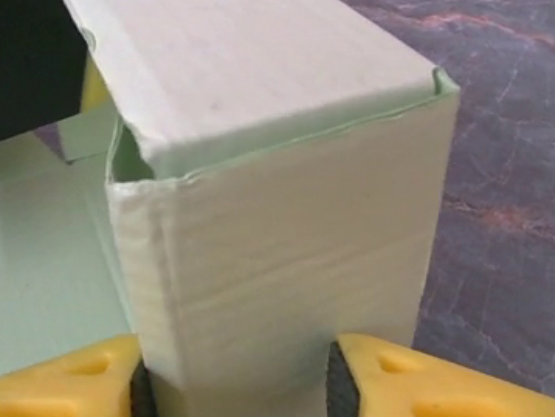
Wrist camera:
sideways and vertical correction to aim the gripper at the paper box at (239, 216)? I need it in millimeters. Adjust 1 mm left and 33 mm up.
